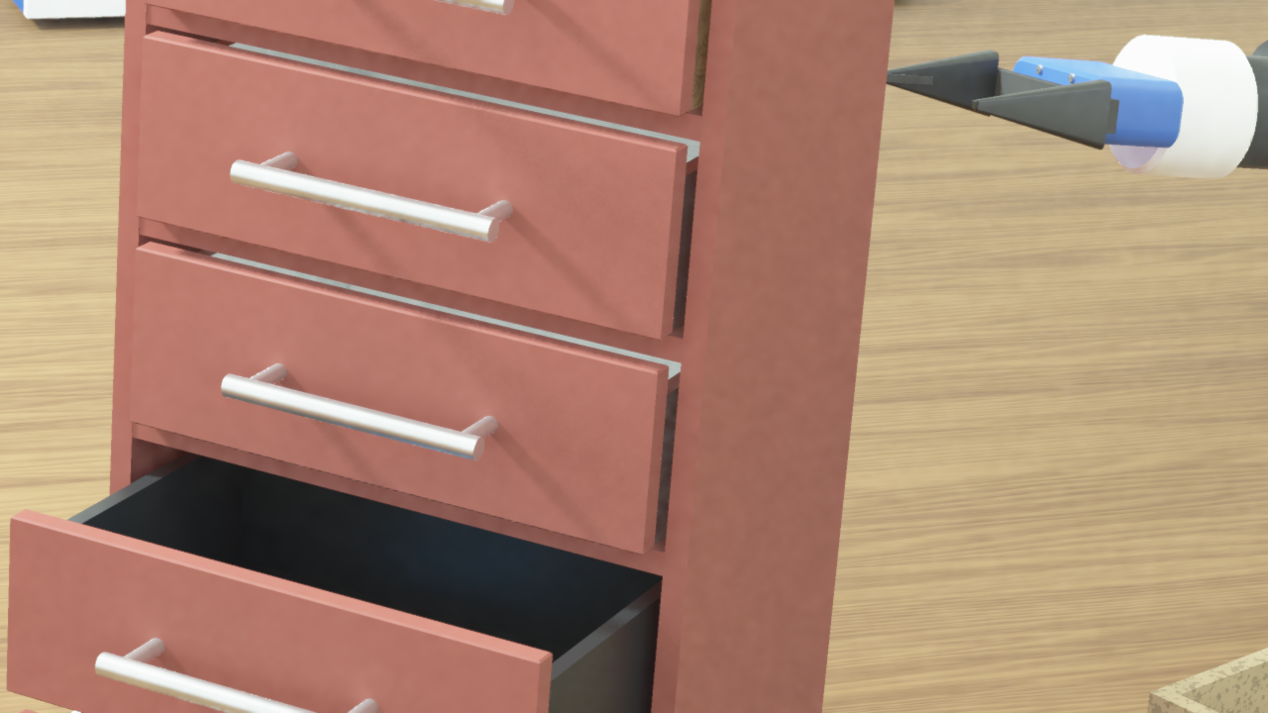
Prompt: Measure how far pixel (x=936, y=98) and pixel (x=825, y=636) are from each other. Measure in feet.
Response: 1.0

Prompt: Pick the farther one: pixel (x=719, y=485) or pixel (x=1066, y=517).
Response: pixel (x=1066, y=517)

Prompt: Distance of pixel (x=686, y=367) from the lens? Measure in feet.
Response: 5.7

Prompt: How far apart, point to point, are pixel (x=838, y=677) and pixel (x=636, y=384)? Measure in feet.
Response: 1.6

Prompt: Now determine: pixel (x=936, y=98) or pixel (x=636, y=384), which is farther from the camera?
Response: pixel (x=936, y=98)

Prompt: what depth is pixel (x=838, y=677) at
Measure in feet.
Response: 7.1

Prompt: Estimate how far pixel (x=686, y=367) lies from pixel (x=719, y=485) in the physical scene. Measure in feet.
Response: 0.2

